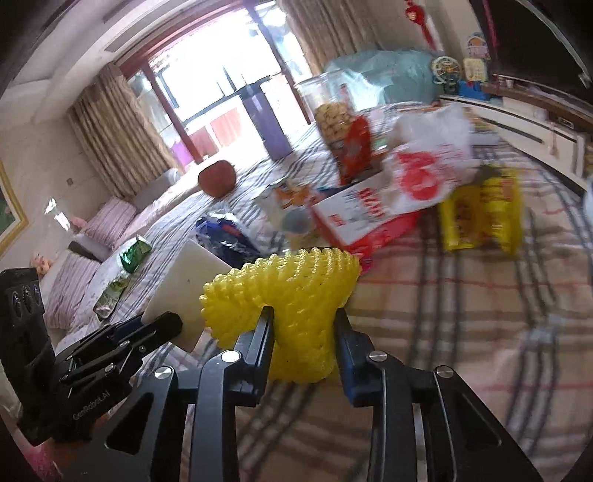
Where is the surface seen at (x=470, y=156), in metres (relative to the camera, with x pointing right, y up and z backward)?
(0.112, 0.065, -0.110)

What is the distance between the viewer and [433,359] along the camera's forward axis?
0.11 m

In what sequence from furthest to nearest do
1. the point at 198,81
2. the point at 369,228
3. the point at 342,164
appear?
the point at 198,81 > the point at 342,164 > the point at 369,228

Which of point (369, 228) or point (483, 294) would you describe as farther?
point (369, 228)

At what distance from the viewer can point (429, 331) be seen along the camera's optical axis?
119 mm

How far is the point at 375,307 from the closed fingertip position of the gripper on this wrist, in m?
0.05

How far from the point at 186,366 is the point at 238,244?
136 millimetres

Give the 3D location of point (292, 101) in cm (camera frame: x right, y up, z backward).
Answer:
(-15.2, 254.7, -318.4)

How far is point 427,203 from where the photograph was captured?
5.32 inches

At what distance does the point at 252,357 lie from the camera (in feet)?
0.25

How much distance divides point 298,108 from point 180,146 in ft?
5.06

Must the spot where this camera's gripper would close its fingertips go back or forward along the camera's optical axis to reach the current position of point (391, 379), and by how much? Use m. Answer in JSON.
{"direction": "back", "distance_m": 0.067}

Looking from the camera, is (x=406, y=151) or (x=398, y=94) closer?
(x=406, y=151)

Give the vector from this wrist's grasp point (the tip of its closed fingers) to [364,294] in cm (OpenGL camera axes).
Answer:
(4.5, 0.7, -3.2)

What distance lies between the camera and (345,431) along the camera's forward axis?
0.317 feet

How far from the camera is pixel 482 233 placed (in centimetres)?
12.5

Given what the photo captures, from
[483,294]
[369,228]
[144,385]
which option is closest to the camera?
[144,385]

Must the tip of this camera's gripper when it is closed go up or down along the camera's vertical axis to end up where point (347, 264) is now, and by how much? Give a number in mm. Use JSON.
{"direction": "up", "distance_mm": 31}

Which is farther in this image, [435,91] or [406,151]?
[435,91]

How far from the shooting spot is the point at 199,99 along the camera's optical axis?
112.53 inches

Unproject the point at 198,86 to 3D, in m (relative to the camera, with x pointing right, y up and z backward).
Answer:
(-1.683, 2.745, -2.697)

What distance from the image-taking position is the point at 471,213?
0.13 metres

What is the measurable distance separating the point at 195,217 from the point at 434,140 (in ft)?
1.47

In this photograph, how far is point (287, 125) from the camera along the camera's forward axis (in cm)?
336.2

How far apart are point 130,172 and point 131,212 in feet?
1.53

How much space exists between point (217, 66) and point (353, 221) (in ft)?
13.59

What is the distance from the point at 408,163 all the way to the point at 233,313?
0.463ft
